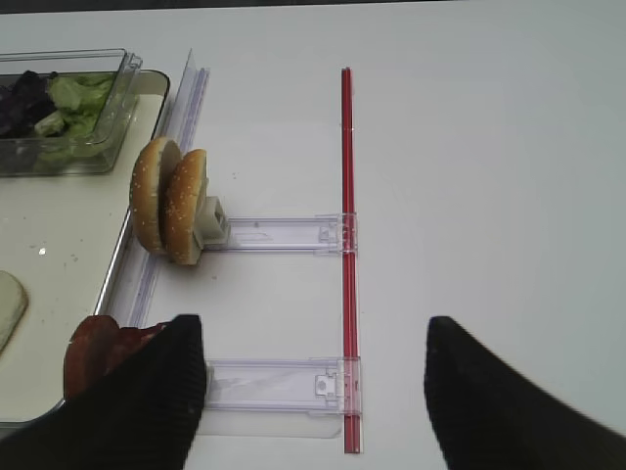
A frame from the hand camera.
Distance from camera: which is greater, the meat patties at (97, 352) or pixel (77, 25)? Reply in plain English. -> Of the pair the meat patties at (97, 352) and pixel (77, 25), the one farther out is pixel (77, 25).
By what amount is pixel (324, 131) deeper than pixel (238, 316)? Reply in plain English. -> Pixel (324, 131) is more remote from the camera than pixel (238, 316) by 11.8 cm.
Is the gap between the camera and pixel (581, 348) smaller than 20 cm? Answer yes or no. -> No.
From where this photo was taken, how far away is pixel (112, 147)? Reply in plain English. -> The camera's distance to pixel (112, 147) comes out to 46.4 cm.
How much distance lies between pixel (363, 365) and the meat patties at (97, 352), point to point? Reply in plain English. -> From pixel (363, 365) to the meat patties at (97, 352) it is 17.5 cm.
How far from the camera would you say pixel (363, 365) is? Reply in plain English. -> Measured from the camera, pixel (363, 365) is 34.1 cm away.
